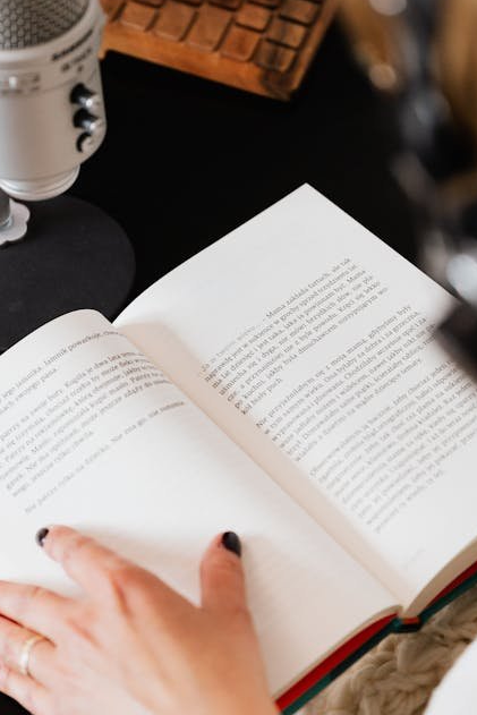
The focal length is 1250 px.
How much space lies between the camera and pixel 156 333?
2.63 feet

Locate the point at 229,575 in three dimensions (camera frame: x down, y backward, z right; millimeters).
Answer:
(116, -672, -5)

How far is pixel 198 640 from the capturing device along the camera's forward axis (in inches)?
25.8

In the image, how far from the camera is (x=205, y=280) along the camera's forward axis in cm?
83

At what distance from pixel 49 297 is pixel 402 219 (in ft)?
0.83

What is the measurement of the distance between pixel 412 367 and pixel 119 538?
0.22 metres

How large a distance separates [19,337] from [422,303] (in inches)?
10.4

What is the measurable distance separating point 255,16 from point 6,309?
12.0 inches

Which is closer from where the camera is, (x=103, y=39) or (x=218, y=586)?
(x=218, y=586)

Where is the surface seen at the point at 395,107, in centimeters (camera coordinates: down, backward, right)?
(-8, -42, 5)

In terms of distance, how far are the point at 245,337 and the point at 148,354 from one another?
6cm

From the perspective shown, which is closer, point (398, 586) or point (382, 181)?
point (398, 586)

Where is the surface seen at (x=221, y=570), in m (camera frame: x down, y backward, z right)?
(0.11, -0.67, -0.01)

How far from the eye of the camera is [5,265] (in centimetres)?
85

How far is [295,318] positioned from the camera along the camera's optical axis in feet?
2.67

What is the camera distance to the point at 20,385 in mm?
752

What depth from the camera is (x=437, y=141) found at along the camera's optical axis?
390 millimetres

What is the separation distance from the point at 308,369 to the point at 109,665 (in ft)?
0.75

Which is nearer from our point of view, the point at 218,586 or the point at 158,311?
the point at 218,586

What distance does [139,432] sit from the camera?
730 millimetres

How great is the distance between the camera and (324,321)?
2.67ft
